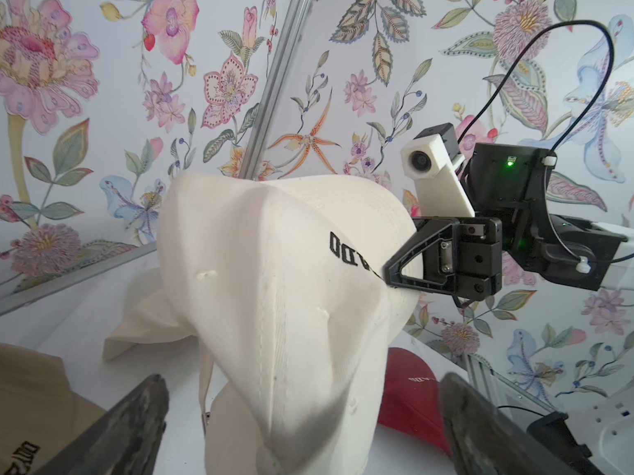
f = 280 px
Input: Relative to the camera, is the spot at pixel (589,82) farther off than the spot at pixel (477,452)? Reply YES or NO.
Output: YES.
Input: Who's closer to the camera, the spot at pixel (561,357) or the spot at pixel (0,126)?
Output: The spot at pixel (0,126).
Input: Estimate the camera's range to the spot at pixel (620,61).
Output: 51.5 cm.
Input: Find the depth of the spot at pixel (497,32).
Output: 55.5 cm.
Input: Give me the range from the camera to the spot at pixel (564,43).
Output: 53.0 cm.
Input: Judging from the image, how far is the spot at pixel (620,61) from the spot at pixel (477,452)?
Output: 74.4 cm.
